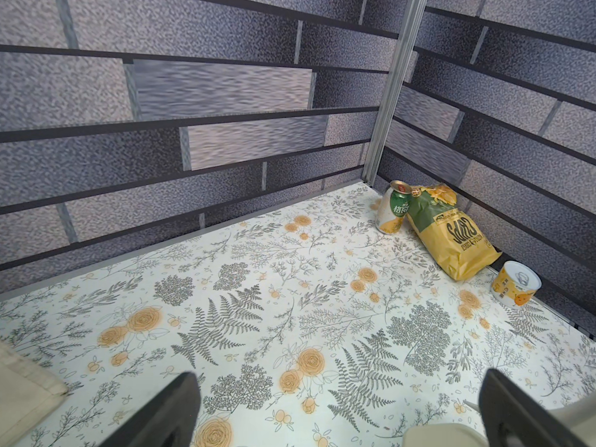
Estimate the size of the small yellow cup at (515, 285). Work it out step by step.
Real span ≈ 8.6 cm
Opposite edges: (505, 302), (527, 267)
Span in the image = √((527 - 505)² + (302 - 267)²) = 41 px
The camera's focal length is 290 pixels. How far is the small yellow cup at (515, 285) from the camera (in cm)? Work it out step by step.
Distance from the camera = focal length × real span / span in the image = 290 × 8.6 / 41 = 60.8 cm
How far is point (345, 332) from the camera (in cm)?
48.0
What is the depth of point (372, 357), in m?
0.456
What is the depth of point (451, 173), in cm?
79.6
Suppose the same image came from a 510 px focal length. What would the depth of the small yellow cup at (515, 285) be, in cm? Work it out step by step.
Distance from the camera = focal length × real span / span in the image = 510 × 8.6 / 41 = 107.0 cm
